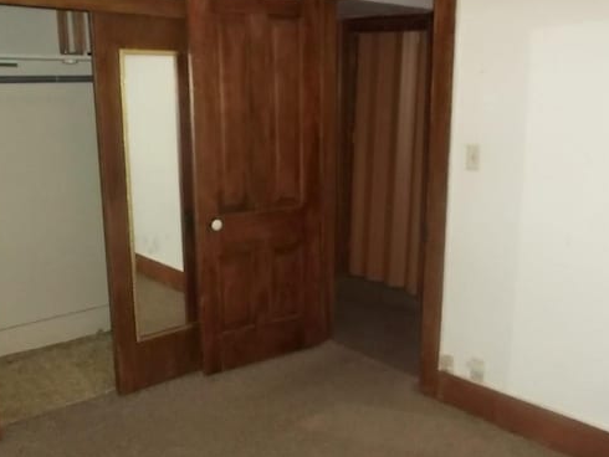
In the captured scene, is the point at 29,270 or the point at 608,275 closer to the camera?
the point at 608,275

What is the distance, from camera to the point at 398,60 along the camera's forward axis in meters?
4.77

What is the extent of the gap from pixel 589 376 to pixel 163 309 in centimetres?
207

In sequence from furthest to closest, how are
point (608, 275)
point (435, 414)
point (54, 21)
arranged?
point (54, 21), point (435, 414), point (608, 275)

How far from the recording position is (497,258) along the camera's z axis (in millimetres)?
2980

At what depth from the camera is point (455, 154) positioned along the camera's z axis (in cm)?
307

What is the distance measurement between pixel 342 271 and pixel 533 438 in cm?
262

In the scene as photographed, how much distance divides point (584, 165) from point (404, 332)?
1917 millimetres

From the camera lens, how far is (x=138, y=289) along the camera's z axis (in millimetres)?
3359

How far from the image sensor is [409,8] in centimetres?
458

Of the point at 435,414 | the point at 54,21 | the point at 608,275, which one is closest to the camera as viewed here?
the point at 608,275

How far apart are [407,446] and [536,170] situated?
4.27 feet

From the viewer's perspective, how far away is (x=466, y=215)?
10.1ft

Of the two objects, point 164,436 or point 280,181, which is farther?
point 280,181

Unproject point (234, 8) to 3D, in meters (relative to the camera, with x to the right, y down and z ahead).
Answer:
(-0.34, -1.08, 3.27)

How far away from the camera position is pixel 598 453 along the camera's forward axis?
2749mm

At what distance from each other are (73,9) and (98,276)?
5.94 feet

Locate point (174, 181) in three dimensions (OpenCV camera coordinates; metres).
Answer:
(-0.68, -0.24, 3.47)

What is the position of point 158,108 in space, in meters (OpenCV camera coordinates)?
(-0.74, -0.60, 3.34)

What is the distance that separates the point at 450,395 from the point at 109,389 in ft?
5.67

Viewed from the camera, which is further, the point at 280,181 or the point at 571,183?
the point at 280,181

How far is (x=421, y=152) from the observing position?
4.74 meters

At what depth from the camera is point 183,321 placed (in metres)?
3.58
